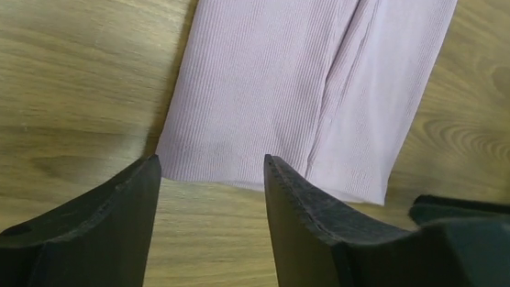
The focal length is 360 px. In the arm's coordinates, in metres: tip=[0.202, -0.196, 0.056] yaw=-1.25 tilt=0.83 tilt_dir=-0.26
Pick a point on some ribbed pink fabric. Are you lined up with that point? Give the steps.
Ribbed pink fabric: at (327, 2)
Going straight down, the gripper lands at: (170, 139)
Error right in the picture ~ 0.100 m
Error up in the picture ~ 0.071 m
Picture right, in the arm's axes = (cos(yaw), sin(yaw)) = (cos(-1.25), sin(-1.25)) = (0.315, -0.949)
Picture up, in the arm's axes = (-sin(yaw), cos(yaw)) = (0.949, 0.315)
Move = error right * picture right + error up * picture up = 0.100 * (0.315, -0.949) + 0.071 * (0.949, 0.315) = (0.099, -0.073) m
Goal = tip + move = (0.202, -0.196) + (0.099, -0.073) = (0.301, -0.269) m
Length of the move = sqrt(0.099**2 + (-0.073)**2) = 0.123 m
Lined up (within 0.02 m)? 0.123 >= 0.02, so no
